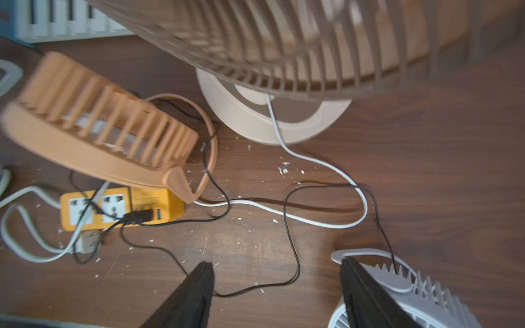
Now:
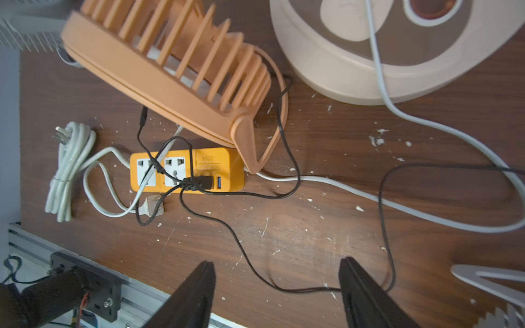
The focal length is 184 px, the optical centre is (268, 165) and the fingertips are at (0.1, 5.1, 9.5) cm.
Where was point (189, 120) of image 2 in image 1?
[126, 180]
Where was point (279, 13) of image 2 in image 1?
[204, 77]
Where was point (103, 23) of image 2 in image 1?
[48, 116]
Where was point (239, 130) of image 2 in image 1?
[170, 177]
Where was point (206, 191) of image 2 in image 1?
[146, 223]
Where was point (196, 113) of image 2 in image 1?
[131, 173]
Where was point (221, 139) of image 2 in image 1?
[155, 186]
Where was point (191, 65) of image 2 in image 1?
[128, 137]
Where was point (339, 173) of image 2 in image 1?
[259, 195]
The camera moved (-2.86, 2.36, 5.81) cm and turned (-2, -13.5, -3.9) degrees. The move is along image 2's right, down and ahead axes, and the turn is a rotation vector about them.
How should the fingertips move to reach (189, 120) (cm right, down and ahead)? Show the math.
Match in image 1: (126, 180)
Lens distortion: small, but non-square pixels can throw off triangulation
Depth by eye ≈ 10.9 cm
Right of the camera ≈ -4.7 cm
Down from the camera ≈ -2.5 cm
Offset = (right, down, depth) - fingertips = (-4.7, -2.5, 10.9) - (0.1, 5.1, 9.5) = (-4.8, -7.6, 1.4) cm
If I closed now, would that point be between the fingertips? no
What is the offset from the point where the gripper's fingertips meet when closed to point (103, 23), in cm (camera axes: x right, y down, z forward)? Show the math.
Match in image 1: (48, 116)
Lens distortion: small
With the camera's turn undone = (48, 116) rotated by (2, 13.5, 3.9) degrees = (133, 109)
Disparity in y = 109 - 23 = 86 px
Pixels from centre = 109 - 165 = -56 px
Depth = (focal length · move down - pixels from centre · move ahead) / disparity = (184 · 2.36 - (-56) · 5.81) / 86 = (434.24 - (-325.36)) / 86 = 759.6 / 86 = 8.8 cm
Right of the camera ≈ -8.0 cm
Down from the camera ≈ -6.4 cm
Offset = (right, down, depth) - fingertips = (-8.0, -6.4, 8.8) - (0.1, 5.1, 9.5) = (-8.1, -11.5, -0.7) cm
If I closed now, would that point be between the fingertips? no
